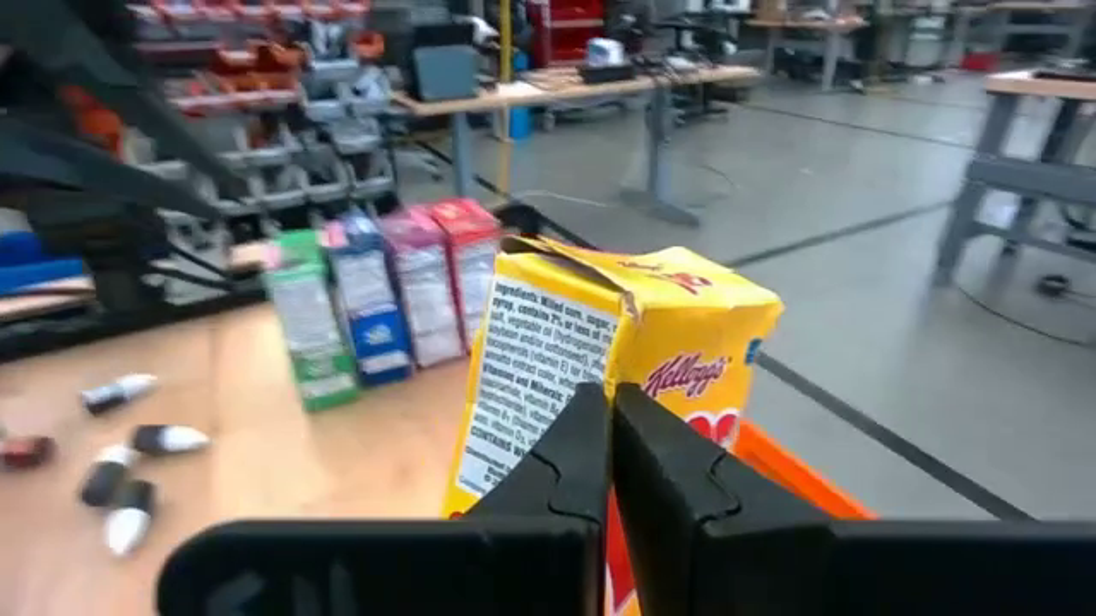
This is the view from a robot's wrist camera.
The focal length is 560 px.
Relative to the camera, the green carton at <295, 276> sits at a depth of 37.3 cm.
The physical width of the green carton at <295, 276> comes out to 3.4 cm.
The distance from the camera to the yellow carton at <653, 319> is 11.1 cm.
